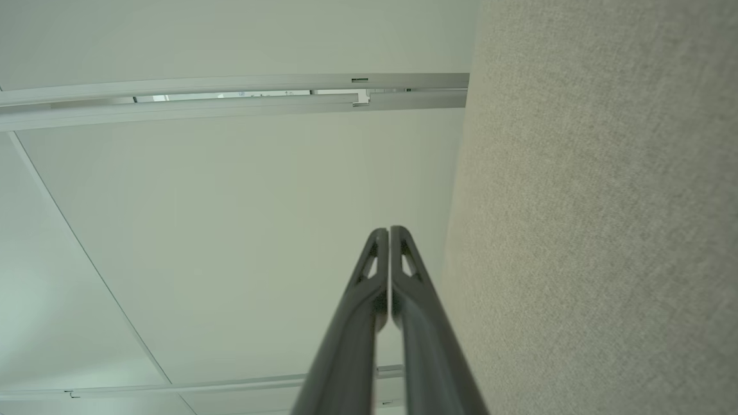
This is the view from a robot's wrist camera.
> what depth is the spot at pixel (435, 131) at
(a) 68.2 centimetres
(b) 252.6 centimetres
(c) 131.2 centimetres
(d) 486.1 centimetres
(a)
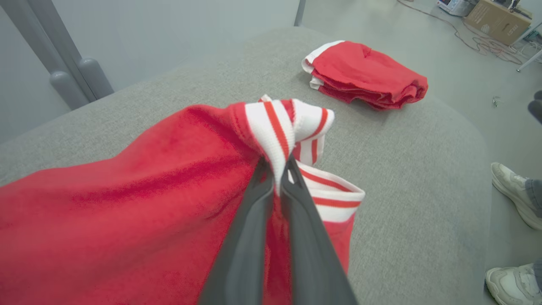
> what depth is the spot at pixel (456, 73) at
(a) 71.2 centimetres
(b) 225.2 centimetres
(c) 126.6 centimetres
(c)
